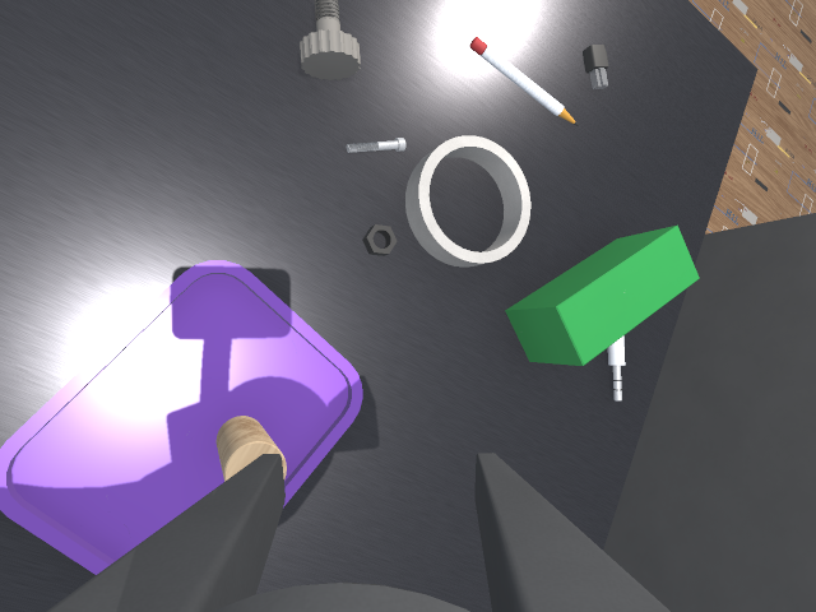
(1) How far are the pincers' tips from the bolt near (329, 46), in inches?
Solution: 10.5 inches
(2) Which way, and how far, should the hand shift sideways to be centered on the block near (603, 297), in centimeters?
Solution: 14.3 centimeters to the right
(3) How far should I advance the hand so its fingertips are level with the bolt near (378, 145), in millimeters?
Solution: 237 millimeters
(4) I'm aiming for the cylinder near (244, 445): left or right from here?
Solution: left
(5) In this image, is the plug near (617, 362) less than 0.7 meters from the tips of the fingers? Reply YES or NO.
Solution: YES
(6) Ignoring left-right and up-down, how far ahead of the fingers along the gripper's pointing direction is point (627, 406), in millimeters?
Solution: 261 millimeters
